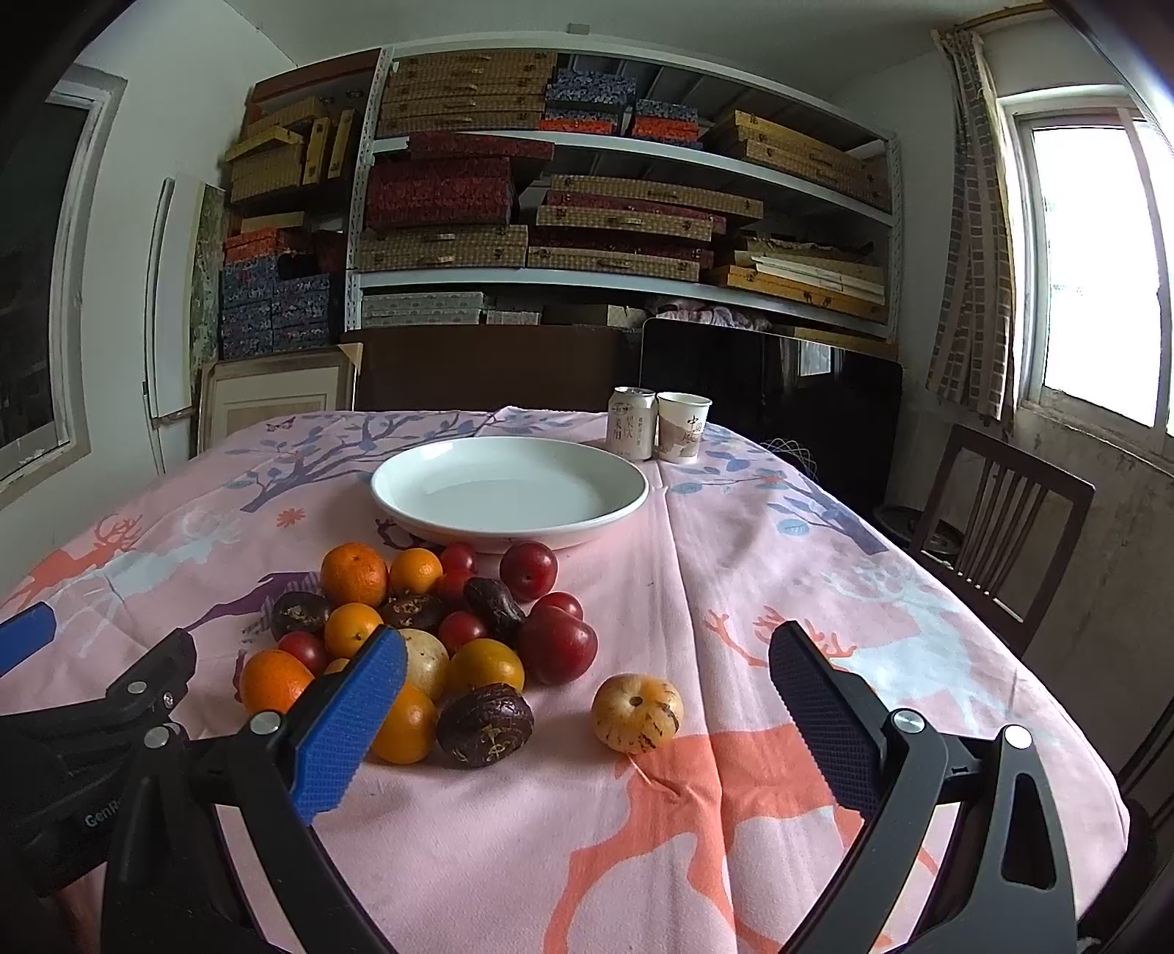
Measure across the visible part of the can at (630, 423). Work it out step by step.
True span ≈ 6.1 cm
Edges: (607, 422), (655, 425)
Span in pixels = √((655 − 607)² + (425 − 422)²) = 48 px
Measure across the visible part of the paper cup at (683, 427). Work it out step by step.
True span ≈ 5.8 cm
Edges: (658, 427), (703, 427)
Span in pixels = 703 − 658 = 45 px
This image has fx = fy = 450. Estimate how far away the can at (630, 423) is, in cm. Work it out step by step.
Distance from the camera = focal length × true span / span in pixels = 450 × 6.1 / 48 = 57.2 cm
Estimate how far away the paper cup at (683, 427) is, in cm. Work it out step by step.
Distance from the camera = focal length × true span / span in pixels = 450 × 5.8 / 45 = 58.0 cm
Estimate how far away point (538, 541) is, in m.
0.309
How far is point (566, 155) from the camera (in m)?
1.203
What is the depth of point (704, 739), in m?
0.188
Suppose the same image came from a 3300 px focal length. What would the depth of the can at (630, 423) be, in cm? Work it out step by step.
Distance from the camera = focal length × true span / span in pixels = 3300 × 6.1 / 48 = 419.4 cm
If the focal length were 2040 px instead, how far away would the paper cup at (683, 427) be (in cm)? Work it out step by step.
Distance from the camera = focal length × true span / span in pixels = 2040 × 5.8 / 45 = 262.9 cm
